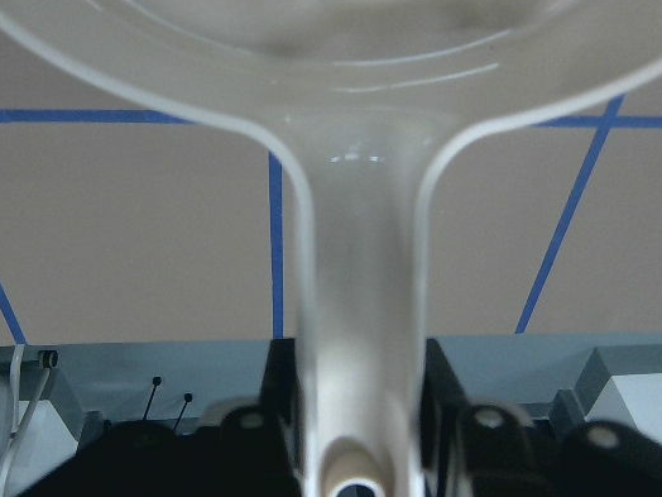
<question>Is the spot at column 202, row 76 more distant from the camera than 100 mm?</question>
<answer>Yes</answer>
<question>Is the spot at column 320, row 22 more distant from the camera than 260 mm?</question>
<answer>No</answer>
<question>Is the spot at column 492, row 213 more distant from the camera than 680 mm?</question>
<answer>No</answer>
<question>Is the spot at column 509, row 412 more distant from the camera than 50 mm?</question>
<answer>Yes</answer>
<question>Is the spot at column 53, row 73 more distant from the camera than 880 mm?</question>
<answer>No</answer>
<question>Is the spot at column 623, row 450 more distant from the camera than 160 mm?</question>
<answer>No</answer>
